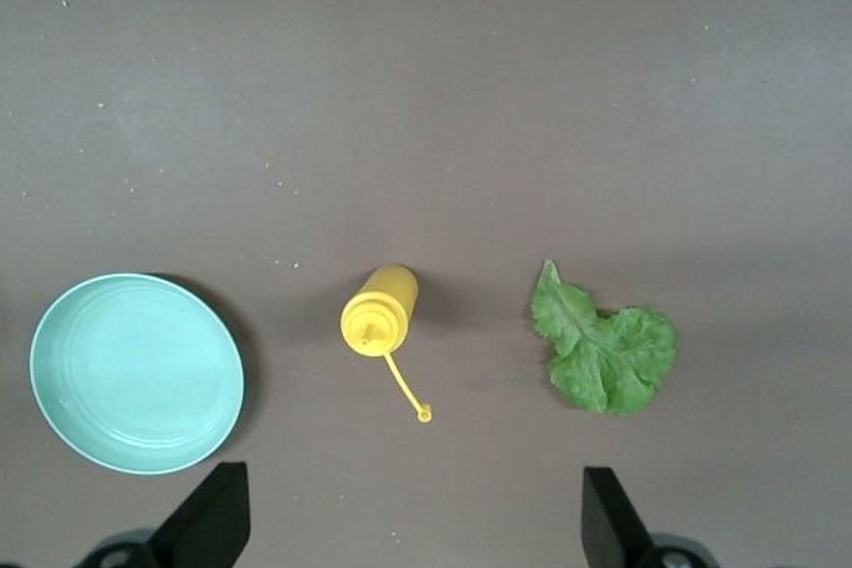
Query: Give the up/down error between the gripper's forward axis and the yellow squeeze bottle, measured in the wrist camera view. (Unit: meters) Format: JSON Use signs: + is down.
Result: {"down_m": -0.004}
Query: What distance along the pointing axis separates the jaws from the lettuce leaf? (Unit: meters) Format: JSON
Result: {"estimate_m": 0.377}
Query: right shift needed to reach the yellow squeeze bottle? Format: JSON
Result: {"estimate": false}
Query: is the lettuce leaf left of the jaws
Format: JSON
Result: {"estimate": false}
Query: How much more must the gripper move forward for its fingers to be level with the yellow squeeze bottle? (Unit: meters) Format: JSON
Result: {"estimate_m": 0.232}
